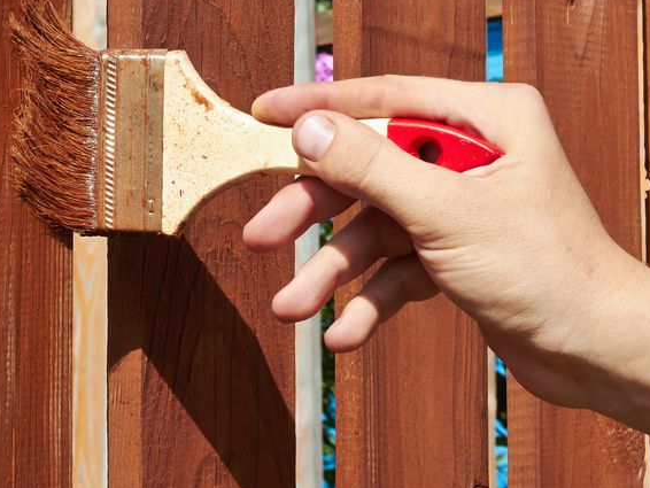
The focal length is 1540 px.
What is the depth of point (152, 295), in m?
0.578
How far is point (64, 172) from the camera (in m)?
0.548
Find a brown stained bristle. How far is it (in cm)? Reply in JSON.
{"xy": [55, 115], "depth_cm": 54.9}
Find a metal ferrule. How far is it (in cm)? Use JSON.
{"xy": [130, 139], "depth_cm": 54.1}
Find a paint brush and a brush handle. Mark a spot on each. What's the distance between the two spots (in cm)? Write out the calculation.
Paint brush: at (151, 134), depth ≈ 53.9 cm
Brush handle: at (263, 147), depth ≈ 53.5 cm
Difference in the image plane ≈ 4.0 cm
Depth difference = 53.9 − 53.5 = 0.4 cm
Distance = √(difference in the image plane² + depth difference²) = √(4.0² + 0.4²) = 4.0 cm
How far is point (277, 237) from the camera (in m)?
0.543
